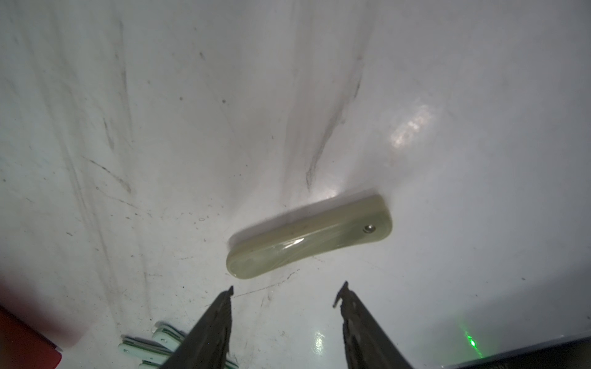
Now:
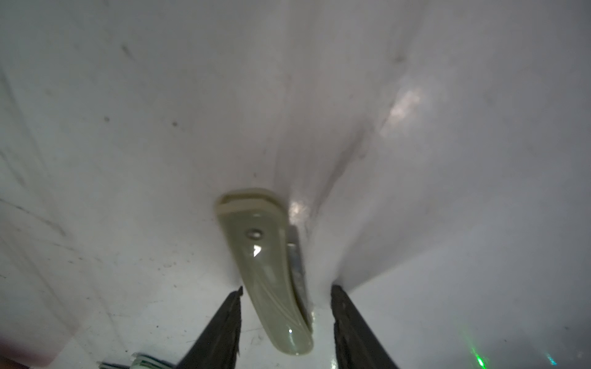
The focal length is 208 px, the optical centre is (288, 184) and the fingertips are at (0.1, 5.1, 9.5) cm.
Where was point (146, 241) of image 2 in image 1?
[190, 196]
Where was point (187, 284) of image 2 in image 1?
[215, 238]
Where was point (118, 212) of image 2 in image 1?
[173, 170]
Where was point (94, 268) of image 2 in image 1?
[144, 224]
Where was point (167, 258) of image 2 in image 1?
[203, 211]
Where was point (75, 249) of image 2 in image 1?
[134, 205]
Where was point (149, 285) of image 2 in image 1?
[184, 240]
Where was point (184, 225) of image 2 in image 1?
[220, 180]
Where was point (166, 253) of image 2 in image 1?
[202, 206]
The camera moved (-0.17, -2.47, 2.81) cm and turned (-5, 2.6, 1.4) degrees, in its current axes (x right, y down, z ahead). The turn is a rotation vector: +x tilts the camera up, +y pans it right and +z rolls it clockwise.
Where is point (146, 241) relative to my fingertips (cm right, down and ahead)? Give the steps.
Same point in image 1: (190, 196)
Lens distortion: small
Corrected for the turn = (190, 196) rotated by (5, -2.6, -1.4) degrees = (178, 180)
Shift in y = 180 - 241 = -61 px
Pixels from centre = 180 - 184 = -4 px
Depth = (focal length * move down - pixels from centre * move ahead) / shift = (208 * (-2.47) - (-4) * 2.81) / (-61) = (-513.76 - (-11.24)) / (-61) = -502.52 / (-61) = 8.2 cm
Right of the camera: about -5.6 cm
Down from the camera: about 2.1 cm
From the fingertips = (right, down, depth) - fingertips = (-5.6, 2.1, 8.2) - (0.1, 5.1, 9.5) = (-5.7, -3.0, -1.3) cm
Would the fingertips close on that exact spot? no
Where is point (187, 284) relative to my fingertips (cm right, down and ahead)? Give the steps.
Same point in image 1: (215, 238)
Lens distortion: small
Corrected for the turn = (215, 238) rotated by (5, -2.6, -1.4) degrees = (207, 222)
Shift in y = 222 - 284 = -62 px
Pixels from centre = 222 - 184 = 38 px
Depth = (focal length * move down - pixels from centre * move ahead) / shift = (208 * (-2.47) - 38 * 2.81) / (-62) = (-513.76 - 106.78) / (-62) = -620.54 / (-62) = 10.0 cm
Right of the camera: about -4.8 cm
Down from the camera: about 4.5 cm
From the fingertips = (right, down, depth) - fingertips = (-4.8, 4.5, 10.0) - (0.1, 5.1, 9.5) = (-4.9, -0.6, 0.5) cm
Would the fingertips close on that exact spot? maybe
